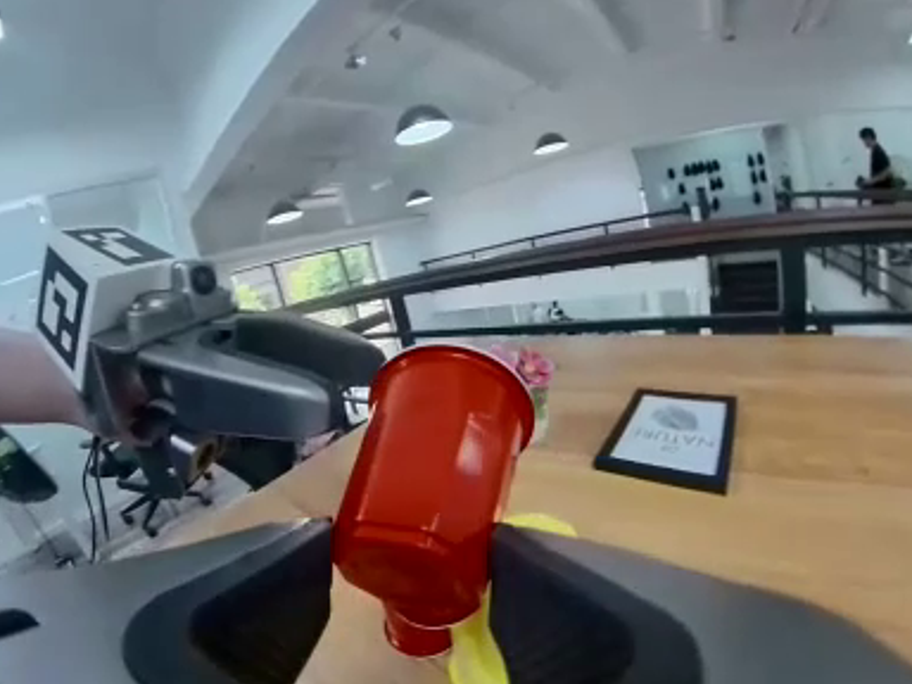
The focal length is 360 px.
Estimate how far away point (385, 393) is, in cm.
11.8
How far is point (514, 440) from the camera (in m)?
0.112
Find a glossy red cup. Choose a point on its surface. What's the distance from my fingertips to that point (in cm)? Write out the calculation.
Where the fingertips would meet: at (388, 520), depth: about 10.7 cm
Glossy red cup: at (433, 480), depth: about 9.8 cm
Forward = object depth - fingertip depth = 9.8 - 10.7 = -0.9 cm
Right of the fingertips: about 1.3 cm
Down from the fingertips: about -1.7 cm
Total distance = sqrt(forward^2 + right^2 + down^2) = sqrt((-0.9)^2 + 1.3^2 + (-1.7)^2) = 2.3 cm
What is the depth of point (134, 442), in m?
0.165
